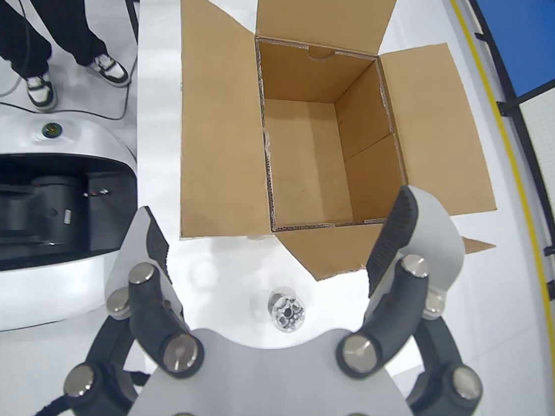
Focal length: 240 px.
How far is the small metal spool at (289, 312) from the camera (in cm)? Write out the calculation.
Real size ~ 6.0 cm
Edge pixels: (269, 312), (305, 312)
Apparent size = 305 - 269 = 36 px
Distance from the camera = focal length * real size / apparent size = 240 * 6.0 / 36 = 40.0 cm
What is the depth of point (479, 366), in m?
1.251
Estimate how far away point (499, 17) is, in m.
1.779
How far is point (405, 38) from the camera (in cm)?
171.5
